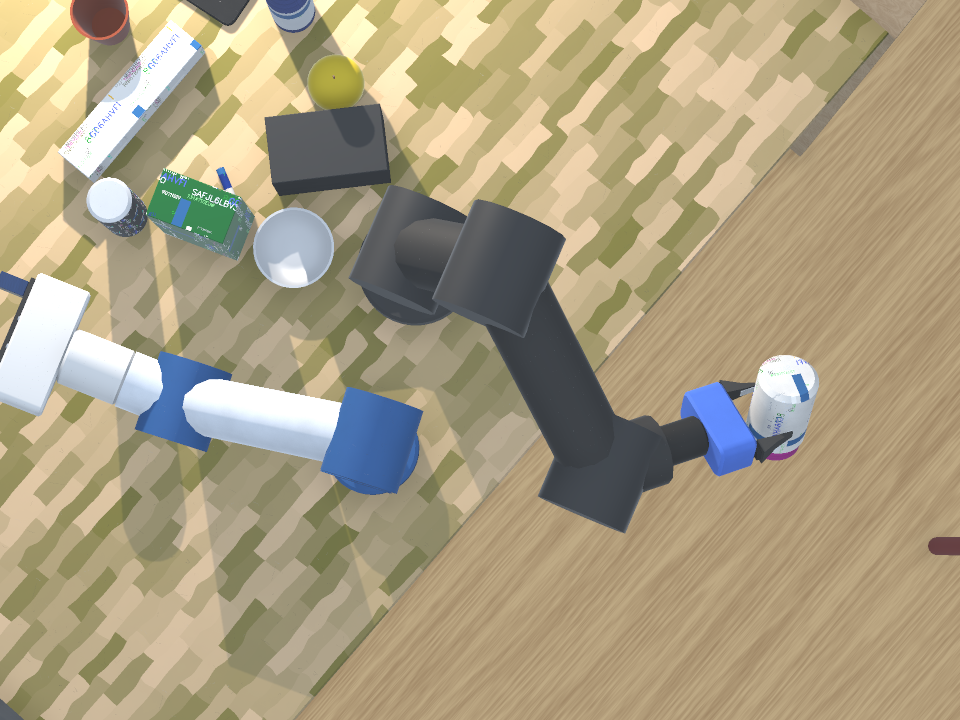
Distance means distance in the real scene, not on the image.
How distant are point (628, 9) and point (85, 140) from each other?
68.0cm

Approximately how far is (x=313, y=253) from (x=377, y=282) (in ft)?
0.820

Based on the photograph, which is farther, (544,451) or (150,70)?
(544,451)

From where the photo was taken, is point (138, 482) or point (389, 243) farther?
point (138, 482)

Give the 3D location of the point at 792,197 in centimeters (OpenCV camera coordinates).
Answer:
(49.9, -26.0, 369.6)

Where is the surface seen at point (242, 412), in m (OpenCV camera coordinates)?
(-0.261, 0.058, 2.538)

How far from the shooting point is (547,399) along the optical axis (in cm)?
250.2

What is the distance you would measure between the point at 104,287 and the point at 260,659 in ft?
1.605

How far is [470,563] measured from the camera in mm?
3651

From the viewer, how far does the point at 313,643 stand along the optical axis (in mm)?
2779

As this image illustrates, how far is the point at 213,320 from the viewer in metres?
2.810

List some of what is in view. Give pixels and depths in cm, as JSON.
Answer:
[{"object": "box", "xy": [327, 149], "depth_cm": 272.7}, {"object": "bowl", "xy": [293, 247], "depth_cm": 281.3}]

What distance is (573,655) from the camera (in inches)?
143.27

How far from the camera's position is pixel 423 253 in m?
2.524

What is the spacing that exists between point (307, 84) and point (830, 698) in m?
1.423

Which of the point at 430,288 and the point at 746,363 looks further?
the point at 746,363

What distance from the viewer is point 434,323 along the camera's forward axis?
9.216 feet

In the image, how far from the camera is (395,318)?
277.7 cm
